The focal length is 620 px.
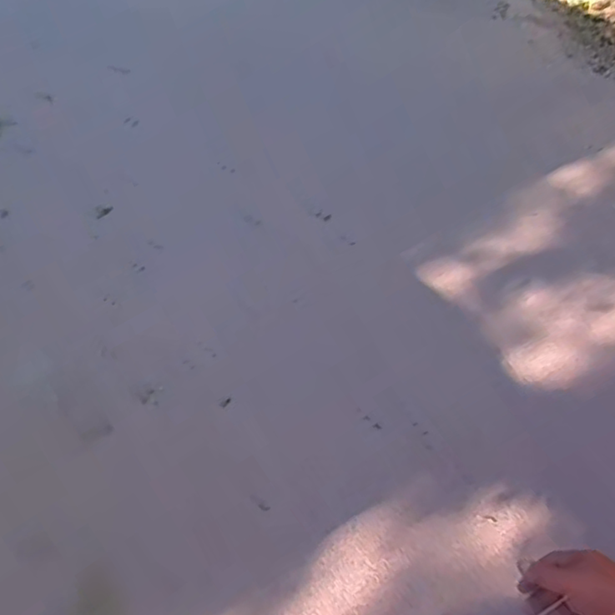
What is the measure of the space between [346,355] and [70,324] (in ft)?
2.87

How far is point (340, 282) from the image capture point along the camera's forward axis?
1.89m

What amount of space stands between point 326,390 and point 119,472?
62.6 cm

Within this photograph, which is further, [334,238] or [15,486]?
[334,238]

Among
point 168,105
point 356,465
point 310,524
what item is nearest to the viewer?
point 310,524

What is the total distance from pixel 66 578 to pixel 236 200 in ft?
4.15

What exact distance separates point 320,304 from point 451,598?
0.90 m

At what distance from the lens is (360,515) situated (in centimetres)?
141.1

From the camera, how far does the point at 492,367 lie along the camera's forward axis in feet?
5.38

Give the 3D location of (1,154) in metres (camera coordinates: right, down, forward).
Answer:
(-1.100, -0.546, 2.227)

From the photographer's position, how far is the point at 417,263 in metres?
1.90

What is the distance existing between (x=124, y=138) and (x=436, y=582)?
5.915ft

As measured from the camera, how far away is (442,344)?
65.72 inches

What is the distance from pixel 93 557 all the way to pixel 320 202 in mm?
1329

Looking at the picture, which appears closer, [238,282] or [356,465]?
[356,465]

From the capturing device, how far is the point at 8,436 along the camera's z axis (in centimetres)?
144.3

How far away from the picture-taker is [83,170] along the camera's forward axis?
2.17 metres

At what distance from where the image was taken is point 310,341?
1.86 metres

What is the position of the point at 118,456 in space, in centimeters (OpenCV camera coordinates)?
(-44.8, 35.3, 143.9)

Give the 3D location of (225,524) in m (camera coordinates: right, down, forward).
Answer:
(-0.188, 0.499, 1.391)

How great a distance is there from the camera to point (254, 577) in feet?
4.34

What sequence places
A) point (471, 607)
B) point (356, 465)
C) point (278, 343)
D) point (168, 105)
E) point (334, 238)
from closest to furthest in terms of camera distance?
point (471, 607) → point (356, 465) → point (278, 343) → point (334, 238) → point (168, 105)
